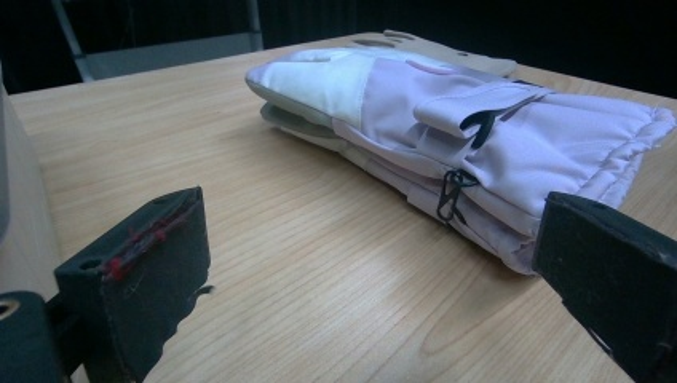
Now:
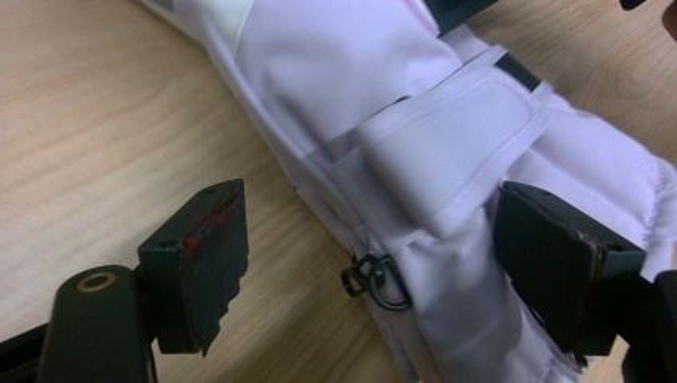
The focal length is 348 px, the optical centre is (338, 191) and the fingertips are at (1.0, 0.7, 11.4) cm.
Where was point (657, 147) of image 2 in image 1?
out of view
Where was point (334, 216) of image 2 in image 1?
[430, 193]
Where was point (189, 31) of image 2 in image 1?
[332, 147]
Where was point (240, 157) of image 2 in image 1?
[367, 198]
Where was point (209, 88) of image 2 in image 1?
[344, 173]
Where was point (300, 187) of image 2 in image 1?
[409, 192]
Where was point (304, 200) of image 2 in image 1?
[413, 203]
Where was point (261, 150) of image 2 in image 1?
[382, 193]
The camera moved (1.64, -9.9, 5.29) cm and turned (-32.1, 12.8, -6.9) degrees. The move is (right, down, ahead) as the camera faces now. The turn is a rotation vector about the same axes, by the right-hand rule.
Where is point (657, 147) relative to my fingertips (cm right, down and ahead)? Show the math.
In image 1: out of view, so can't triangulate
Depth by eye: about 19.6 cm
Right of the camera = (x - centre x) * depth / focal length = (657 - 338) * 19.6 / 348 = 18.0 cm
Down from the camera = (y - centre y) * depth / focal length = (147 - 191) * 19.6 / 348 = -2.5 cm
From the fingertips = (right, down, depth) - fingertips = (18.0, -2.5, 19.6) - (1.0, 0.7, 11.4) = (17.0, -3.2, 8.2) cm
Between the fingers? no
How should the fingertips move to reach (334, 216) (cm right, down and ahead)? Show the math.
In image 1: (430, 193)
Lens distortion: small
With the camera's turn undone = (430, 193) rotated by (32.1, -12.8, 6.9) degrees = (369, -12)
Parallax in y = -12 - 216 = -228 px
Pixels from centre = -12 - 191 = -203 px
Depth = (focal length * move down - pixels from centre * move ahead) / parallax = (348 * (-9.9) - (-203) * 5.29) / (-228) = (-3445.2 - (-1073.87)) / (-228) = -2371.33 / (-228) = 10.4 cm
Right of the camera = (x - centre x) * depth / focal length = (334 - 338) * 10.4 / 348 = -0.1 cm
Down from the camera = (y - centre y) * depth / focal length = (216 - 191) * 10.4 / 348 = 0.7 cm
From the fingertips = (right, down, depth) - fingertips = (-0.1, 0.7, 10.4) - (1.0, 0.7, 11.4) = (-1.1, 0.0, -1.0) cm
Between the fingers? yes
